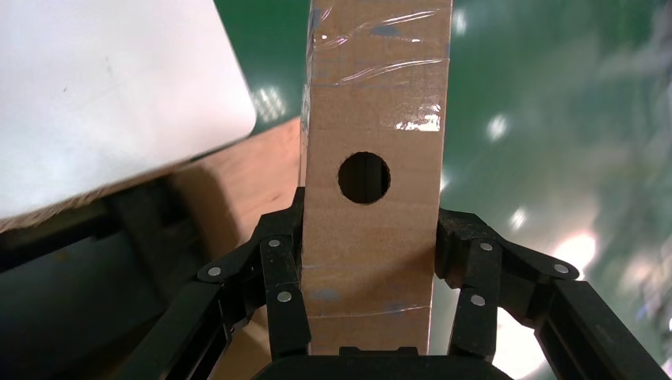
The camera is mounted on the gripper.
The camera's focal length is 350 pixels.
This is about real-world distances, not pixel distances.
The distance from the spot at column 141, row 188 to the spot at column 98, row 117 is 11.3 centimetres.
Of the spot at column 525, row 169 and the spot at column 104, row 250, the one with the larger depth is the spot at column 525, row 169.
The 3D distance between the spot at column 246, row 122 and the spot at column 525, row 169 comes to 73.6 centimetres.
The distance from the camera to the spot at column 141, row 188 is 51.6 centimetres.
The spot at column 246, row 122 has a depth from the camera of 57.5 centimetres.
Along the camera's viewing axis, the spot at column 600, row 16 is 105.7 centimetres out.
